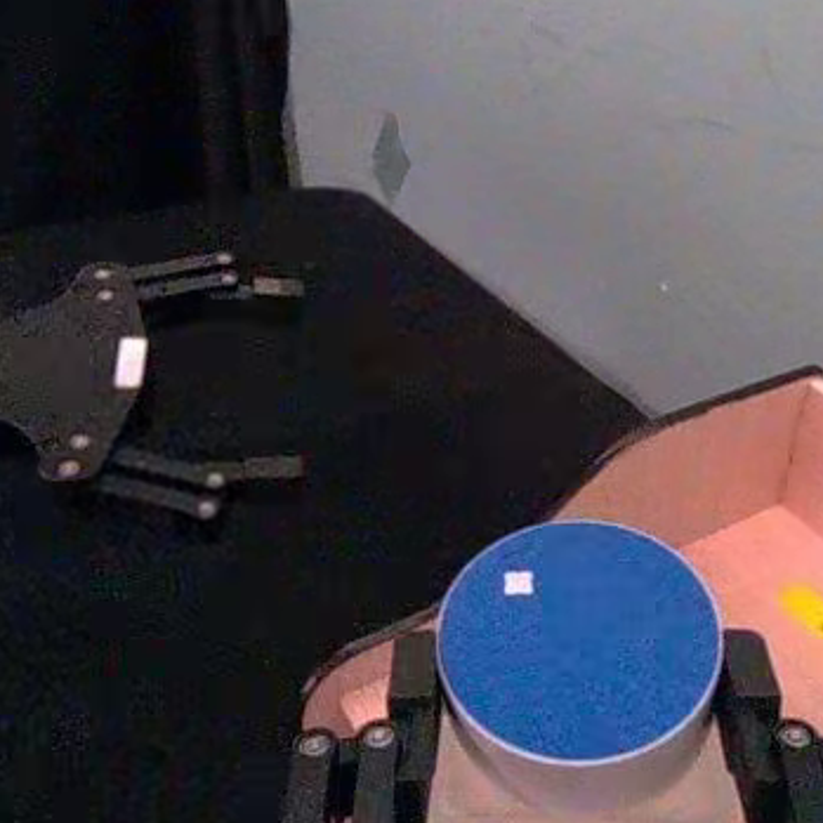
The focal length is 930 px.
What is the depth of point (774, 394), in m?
0.305
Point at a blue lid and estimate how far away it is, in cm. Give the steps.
Location: (576, 628)
Edges: (440, 654), (717, 631)
Span in pixels = sqrt((717 - 440)**2 + (654 - 631)**2) = 278 px
Physical span ~ 4.4 cm
Depth = focal length * physical span / span in pixels = 930 * 4.4 / 278 = 14.7 cm
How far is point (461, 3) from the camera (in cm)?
60.5
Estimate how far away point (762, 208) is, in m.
0.431
